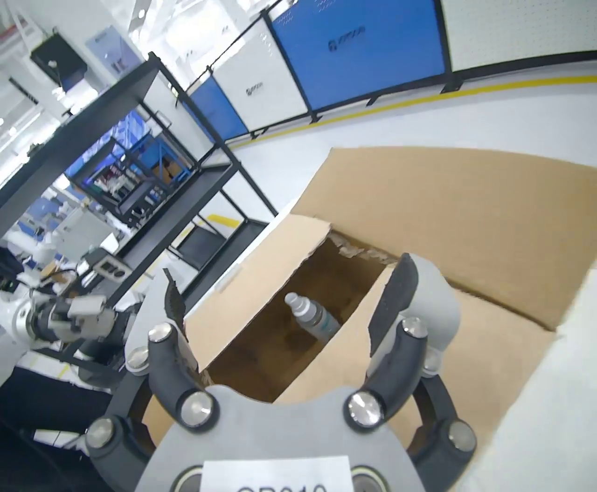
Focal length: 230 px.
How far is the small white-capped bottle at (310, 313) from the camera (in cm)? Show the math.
Actual span ≈ 3.4 cm
Edges: (300, 326), (319, 303)
Apparent span = sqrt((319 - 300)^2 + (326 - 303)^2) = 30 px
Distance = focal length * actual span / apparent span = 230 * 3.4 / 30 = 26.1 cm
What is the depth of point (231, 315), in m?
0.271
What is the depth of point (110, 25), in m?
2.527
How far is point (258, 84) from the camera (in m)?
2.692
